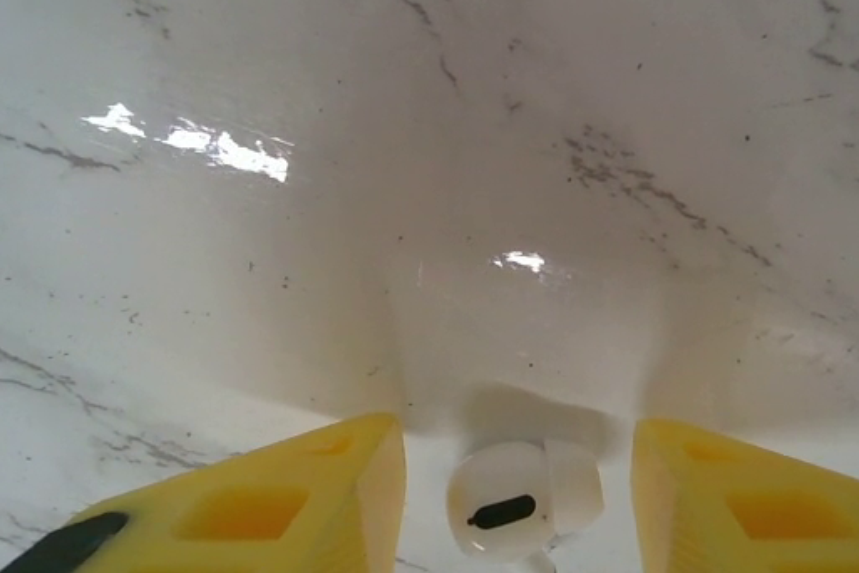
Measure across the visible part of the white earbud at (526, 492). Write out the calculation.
Real size ≈ 1.8 cm
Edge pixels: (485, 558), (560, 440)
Size in the image = √((560 − 485)² + (558 − 440)²) = 140 px
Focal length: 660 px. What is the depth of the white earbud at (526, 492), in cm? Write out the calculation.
Depth = focal length × real size / size in the image = 660 × 1.8 / 140 = 8.5 cm
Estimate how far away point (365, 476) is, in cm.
7.3
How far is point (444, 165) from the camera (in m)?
0.077
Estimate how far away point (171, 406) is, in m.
0.097
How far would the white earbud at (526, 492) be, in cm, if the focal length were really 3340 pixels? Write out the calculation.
Depth = focal length × real size / size in the image = 3340 × 1.8 / 140 = 42.9 cm
